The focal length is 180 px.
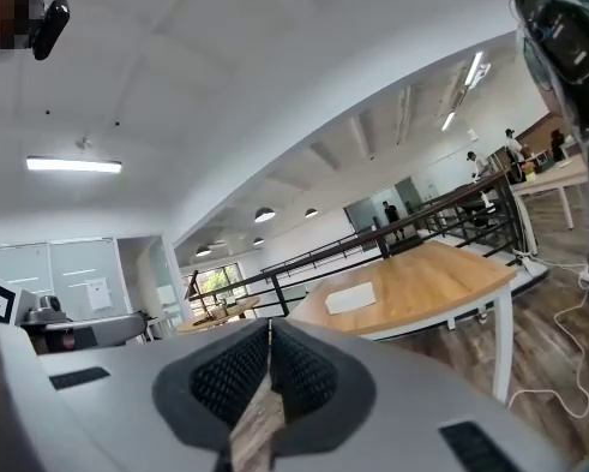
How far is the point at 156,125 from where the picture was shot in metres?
2.15

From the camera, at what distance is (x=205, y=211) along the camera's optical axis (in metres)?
2.65

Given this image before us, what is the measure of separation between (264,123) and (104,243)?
3.20m

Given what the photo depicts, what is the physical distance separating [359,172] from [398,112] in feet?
9.35

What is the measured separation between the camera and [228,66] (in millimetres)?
1891

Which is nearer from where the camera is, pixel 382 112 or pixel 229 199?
pixel 229 199

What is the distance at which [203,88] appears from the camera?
203.2 cm

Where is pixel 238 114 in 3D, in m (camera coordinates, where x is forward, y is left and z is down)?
(2.246, 0.778, -1.775)

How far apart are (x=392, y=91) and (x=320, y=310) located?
2090mm

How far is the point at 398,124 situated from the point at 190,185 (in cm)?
587.3

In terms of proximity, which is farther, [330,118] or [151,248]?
[151,248]

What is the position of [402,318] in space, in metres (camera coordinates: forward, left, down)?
(0.536, -0.358, 0.268)

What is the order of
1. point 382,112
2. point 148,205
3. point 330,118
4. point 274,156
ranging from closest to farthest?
point 330,118 → point 274,156 → point 148,205 → point 382,112

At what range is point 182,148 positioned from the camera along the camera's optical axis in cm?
286.4

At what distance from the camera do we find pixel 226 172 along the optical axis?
7.888ft

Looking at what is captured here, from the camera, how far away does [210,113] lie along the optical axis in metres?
2.45

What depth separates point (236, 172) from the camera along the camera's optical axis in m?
2.30

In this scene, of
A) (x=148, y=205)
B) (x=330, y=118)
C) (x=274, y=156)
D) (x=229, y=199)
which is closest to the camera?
(x=330, y=118)

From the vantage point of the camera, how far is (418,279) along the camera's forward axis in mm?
773

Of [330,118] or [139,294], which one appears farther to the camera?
[139,294]

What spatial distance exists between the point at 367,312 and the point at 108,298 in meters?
3.41

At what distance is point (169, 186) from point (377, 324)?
4.17 m

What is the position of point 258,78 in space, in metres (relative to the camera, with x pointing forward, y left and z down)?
(2.015, 0.435, -2.211)
